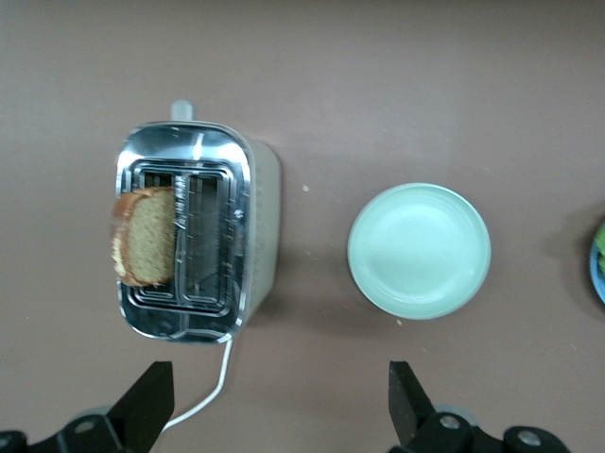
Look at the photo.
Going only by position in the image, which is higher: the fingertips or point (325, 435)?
In the image, the fingertips appear higher than point (325, 435).

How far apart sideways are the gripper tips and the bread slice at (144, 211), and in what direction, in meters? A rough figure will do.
0.16 m to the left, more or less.

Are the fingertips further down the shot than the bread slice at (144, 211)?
Yes.

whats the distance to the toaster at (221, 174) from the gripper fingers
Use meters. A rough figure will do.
The gap is 0.27 m.

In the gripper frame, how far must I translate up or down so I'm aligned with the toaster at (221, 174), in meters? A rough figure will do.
The gripper should go 0.10 m up.

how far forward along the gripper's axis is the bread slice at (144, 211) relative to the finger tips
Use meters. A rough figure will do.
0.22 m in the pointing direction.

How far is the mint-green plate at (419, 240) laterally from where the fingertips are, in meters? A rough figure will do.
About 0.18 m to the right.

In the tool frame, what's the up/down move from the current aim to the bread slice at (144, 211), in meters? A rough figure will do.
Estimate: 0.06 m up.

